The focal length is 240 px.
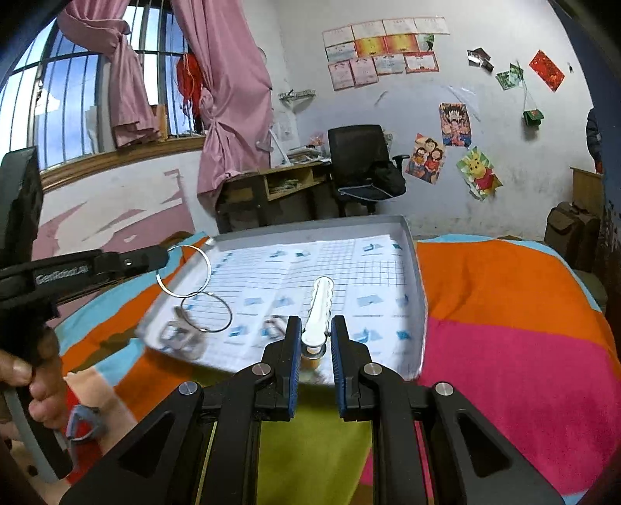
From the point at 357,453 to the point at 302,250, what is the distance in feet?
0.924

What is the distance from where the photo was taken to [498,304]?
19.1 cm

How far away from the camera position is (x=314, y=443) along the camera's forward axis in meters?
0.164

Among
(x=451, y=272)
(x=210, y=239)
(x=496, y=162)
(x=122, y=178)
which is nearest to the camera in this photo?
(x=451, y=272)

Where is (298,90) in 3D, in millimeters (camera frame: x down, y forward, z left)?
(-1599, 1801, 127)

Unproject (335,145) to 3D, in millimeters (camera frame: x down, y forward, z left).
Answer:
(-901, 1677, -176)

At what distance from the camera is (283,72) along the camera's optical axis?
171.9 centimetres

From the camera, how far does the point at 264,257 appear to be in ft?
1.215

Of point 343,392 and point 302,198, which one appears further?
point 302,198

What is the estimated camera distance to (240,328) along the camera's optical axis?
0.262 meters

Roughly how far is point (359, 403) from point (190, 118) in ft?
4.977

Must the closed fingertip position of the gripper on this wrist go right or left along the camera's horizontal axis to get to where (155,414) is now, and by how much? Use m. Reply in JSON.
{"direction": "left", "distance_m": 0.046}

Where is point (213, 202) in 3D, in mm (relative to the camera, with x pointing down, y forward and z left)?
(-316, 1169, 525)

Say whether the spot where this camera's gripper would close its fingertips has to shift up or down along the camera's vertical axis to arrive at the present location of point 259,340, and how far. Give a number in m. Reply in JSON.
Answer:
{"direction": "down", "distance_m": 0.047}

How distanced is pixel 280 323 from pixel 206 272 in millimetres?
198

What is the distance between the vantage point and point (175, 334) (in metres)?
0.239

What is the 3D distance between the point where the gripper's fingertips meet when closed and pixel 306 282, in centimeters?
16.9

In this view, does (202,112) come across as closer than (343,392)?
No

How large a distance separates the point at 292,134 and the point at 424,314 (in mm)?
2145

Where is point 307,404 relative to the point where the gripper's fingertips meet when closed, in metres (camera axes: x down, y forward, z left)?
(0.092, 0.059, 0.005)

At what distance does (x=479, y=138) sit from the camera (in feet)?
4.412

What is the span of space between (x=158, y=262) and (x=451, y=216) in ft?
6.779

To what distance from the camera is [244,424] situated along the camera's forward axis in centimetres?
5.0

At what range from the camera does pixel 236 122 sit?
1290 millimetres

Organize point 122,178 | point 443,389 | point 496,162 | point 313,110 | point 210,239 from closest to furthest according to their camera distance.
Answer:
1. point 443,389
2. point 210,239
3. point 122,178
4. point 496,162
5. point 313,110

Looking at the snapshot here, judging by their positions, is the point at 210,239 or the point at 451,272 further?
the point at 210,239

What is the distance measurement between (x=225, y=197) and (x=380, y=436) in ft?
4.183
